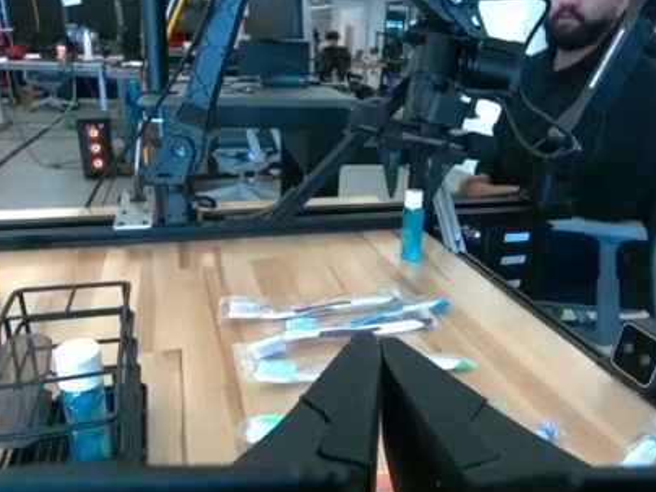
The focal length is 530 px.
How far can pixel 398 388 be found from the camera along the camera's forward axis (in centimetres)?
8.3

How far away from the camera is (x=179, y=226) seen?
67.0cm

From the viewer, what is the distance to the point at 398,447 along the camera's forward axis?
8.4 centimetres

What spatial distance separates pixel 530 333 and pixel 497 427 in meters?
0.472

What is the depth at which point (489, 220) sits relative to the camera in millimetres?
770

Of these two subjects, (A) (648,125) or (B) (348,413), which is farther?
(A) (648,125)

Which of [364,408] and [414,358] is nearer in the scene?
[364,408]

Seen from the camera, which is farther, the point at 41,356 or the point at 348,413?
the point at 41,356

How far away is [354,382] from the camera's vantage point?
0.081m

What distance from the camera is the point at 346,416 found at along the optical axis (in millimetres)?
69

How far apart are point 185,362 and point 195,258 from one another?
0.208 metres

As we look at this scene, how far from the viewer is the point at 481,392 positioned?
16.29 inches

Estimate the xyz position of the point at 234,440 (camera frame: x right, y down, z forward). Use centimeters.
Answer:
(-6.3, 13.2, 35.1)

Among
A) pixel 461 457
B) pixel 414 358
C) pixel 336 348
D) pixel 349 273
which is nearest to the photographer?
pixel 461 457

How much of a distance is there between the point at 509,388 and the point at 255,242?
0.369 meters

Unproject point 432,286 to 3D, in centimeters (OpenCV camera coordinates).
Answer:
(11.6, 4.6, 58.4)

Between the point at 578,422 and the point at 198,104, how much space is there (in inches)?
21.00

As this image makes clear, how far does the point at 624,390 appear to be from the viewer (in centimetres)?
42.3

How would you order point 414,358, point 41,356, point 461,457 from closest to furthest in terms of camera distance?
point 461,457 → point 414,358 → point 41,356

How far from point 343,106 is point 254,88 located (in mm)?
240

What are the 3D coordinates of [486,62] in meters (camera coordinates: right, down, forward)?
(0.188, -0.218, 0.630)

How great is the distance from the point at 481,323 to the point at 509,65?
0.320m

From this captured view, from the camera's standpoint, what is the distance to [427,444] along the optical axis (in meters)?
0.069
